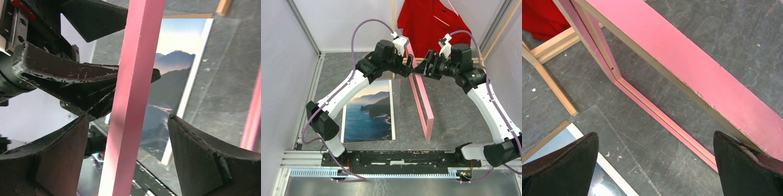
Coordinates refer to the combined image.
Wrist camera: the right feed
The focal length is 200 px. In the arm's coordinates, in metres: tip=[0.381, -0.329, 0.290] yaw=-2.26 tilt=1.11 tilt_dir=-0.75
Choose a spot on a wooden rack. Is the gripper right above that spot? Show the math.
Wooden rack: pixel (551, 78)
Where the gripper would land: (640, 149)
Offset right in the image ~ -0.180 m
Offset up in the image ~ 0.138 m
Image right, in the arm's axes = (cos(yaw), sin(yaw)) = (cos(-2.26), sin(-2.26)) = (-0.636, -0.772)
Image up, in the arm's axes = (-sin(yaw), cos(yaw)) = (0.772, -0.636)
Move = offset right * image right + offset up * image up = -0.180 * (-0.636, -0.772) + 0.138 * (0.772, -0.636) = (0.221, 0.051) m
Goal = tip + move = (0.381, -0.329) + (0.221, 0.051) = (0.602, -0.278) m
Length of the move = sqrt(0.221**2 + 0.051**2) = 0.227 m
Lined up (within 0.02 m)? 0.227 >= 0.02, so no
